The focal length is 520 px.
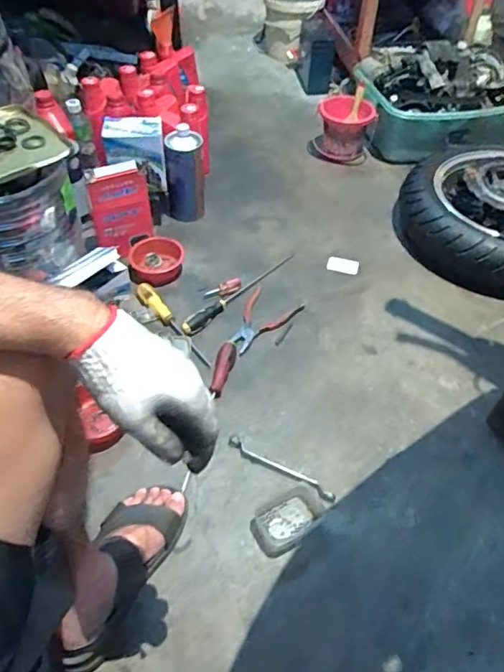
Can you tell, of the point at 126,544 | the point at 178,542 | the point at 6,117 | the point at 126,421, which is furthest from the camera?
the point at 6,117

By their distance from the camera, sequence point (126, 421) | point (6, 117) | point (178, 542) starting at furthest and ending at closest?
point (6, 117) → point (178, 542) → point (126, 421)

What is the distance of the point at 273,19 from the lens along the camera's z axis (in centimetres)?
192.3

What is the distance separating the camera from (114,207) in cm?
112.7

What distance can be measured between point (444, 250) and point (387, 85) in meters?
0.608

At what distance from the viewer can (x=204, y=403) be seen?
0.427 m

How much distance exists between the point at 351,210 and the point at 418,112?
361mm

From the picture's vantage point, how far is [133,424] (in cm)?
39.7

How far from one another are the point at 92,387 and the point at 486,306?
1.009 meters

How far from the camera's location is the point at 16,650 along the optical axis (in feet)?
1.452

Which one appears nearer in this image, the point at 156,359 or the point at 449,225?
the point at 156,359

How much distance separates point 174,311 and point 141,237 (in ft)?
0.711

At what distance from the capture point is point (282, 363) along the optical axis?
1.037m

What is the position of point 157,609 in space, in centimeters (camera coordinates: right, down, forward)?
(-13.2, 38.3, 73.4)

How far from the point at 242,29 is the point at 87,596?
2243 mm

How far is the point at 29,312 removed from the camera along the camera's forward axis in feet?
1.222

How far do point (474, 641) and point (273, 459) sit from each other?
382 millimetres

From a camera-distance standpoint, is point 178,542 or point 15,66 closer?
point 178,542

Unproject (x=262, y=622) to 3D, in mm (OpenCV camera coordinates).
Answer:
(14, 395, 723)

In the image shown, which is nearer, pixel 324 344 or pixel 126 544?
pixel 126 544

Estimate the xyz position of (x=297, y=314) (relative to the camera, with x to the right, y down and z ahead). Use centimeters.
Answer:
(9.7, -4.7, 111.8)

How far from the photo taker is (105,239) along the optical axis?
3.905 feet

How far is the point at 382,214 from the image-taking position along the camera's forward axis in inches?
52.71
